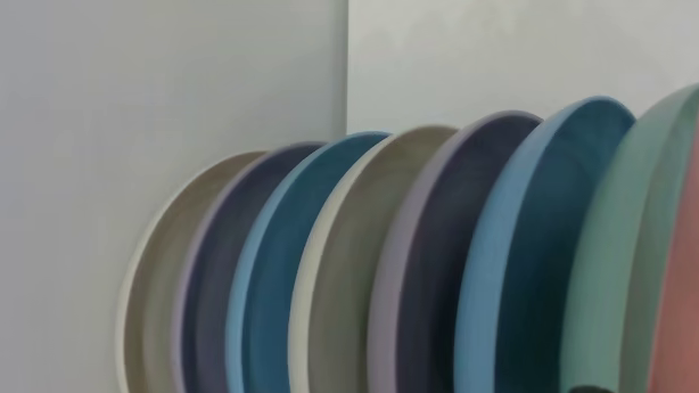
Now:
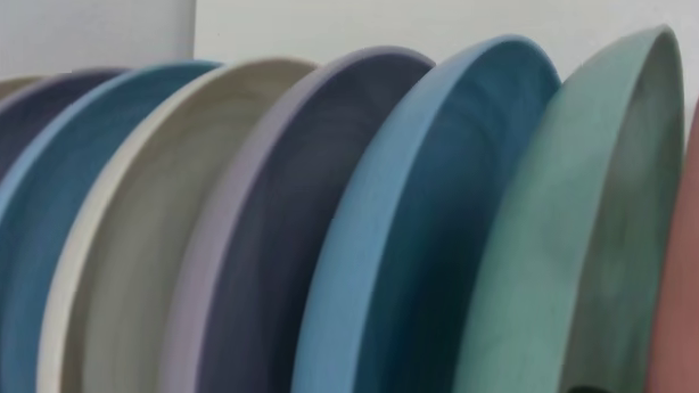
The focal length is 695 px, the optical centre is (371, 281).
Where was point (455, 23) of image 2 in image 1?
[559, 83]
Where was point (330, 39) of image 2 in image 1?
[456, 106]
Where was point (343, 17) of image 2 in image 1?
[466, 88]
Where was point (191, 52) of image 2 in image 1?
[346, 128]
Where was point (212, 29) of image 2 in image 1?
[361, 108]
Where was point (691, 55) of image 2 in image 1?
out of view
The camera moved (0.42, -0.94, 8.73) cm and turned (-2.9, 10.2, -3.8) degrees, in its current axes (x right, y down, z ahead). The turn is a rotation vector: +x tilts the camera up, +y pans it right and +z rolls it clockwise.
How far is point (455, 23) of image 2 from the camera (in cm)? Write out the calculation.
Match in image 1: (559, 83)
Lens distortion: small
Without the rotation = (559, 83) rotated by (2.9, -10.2, 3.8) degrees = (446, 60)
Parallax in y = 60 - 23 = 37 px
Pixels from centre = 60 - 281 = -221 px
Depth = (focal length * move down - pixels from centre * move ahead) / parallax = (695 * (-0.94) - (-221) * 8.73) / 37 = (-653.3 - (-1929.33)) / 37 = 1276.03 / 37 = 34.5 cm
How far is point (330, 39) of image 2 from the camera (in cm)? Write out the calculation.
Match in image 1: (456, 106)
Lens distortion: small
Without the rotation = (456, 106) rotated by (2.9, -10.2, 3.8) degrees = (345, 71)
Parallax in y = 71 - 39 = 32 px
Pixels from centre = 71 - 281 = -210 px
Depth = (focal length * move down - pixels from centre * move ahead) / parallax = (695 * (-0.94) - (-210) * 8.73) / 32 = (-653.3 - (-1833.3)) / 32 = 1180 / 32 = 36.9 cm
